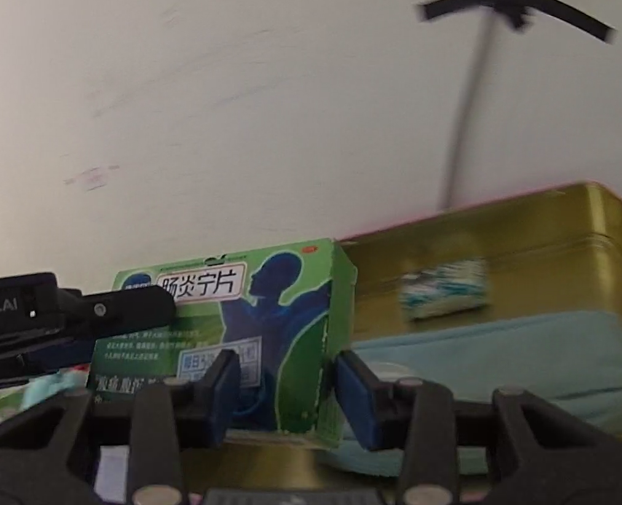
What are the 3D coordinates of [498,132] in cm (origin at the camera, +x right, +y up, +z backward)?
(18.3, 11.7, -41.0)

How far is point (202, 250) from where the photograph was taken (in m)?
0.501

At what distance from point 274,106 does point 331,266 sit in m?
0.321

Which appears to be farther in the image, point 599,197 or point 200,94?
point 200,94

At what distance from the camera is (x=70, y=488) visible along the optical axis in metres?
0.053

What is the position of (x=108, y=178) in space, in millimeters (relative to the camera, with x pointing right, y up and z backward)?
(-227, 84, -476)

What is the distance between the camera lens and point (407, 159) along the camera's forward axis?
43.3 centimetres

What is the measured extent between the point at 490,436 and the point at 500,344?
0.207 m

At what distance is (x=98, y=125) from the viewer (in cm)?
45.0

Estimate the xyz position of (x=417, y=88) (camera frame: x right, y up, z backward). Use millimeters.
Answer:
(101, 153, -402)

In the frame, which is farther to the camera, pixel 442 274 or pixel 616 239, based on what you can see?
pixel 442 274

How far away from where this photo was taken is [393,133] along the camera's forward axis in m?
0.423

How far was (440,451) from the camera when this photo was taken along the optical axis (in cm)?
6.9

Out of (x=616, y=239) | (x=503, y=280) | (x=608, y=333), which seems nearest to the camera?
(x=608, y=333)

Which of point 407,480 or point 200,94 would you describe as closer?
point 407,480

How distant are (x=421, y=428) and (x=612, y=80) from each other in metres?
0.458

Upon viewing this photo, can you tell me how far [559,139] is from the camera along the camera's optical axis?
40.4 cm

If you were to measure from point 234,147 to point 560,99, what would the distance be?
332 mm

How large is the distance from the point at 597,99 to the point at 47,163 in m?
0.615

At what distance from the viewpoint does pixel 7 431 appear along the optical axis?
66mm

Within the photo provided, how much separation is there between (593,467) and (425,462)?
0.028 meters

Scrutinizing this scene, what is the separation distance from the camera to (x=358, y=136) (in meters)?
0.429

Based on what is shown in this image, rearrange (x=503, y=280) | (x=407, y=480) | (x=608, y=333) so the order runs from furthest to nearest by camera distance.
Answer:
(x=503, y=280) > (x=608, y=333) > (x=407, y=480)
